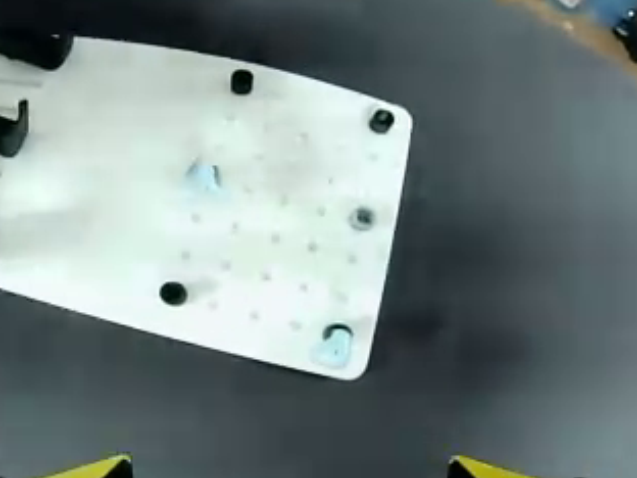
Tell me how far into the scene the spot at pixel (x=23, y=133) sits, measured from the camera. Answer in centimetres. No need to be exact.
19 centimetres.
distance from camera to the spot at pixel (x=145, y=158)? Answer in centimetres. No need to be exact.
21 centimetres.
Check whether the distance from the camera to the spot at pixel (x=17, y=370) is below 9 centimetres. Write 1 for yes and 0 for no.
0
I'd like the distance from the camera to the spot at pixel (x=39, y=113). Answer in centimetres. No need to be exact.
21 centimetres.
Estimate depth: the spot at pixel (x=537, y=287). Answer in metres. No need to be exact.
0.25 metres.
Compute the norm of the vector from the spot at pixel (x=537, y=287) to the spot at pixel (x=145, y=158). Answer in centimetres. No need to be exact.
24 centimetres.
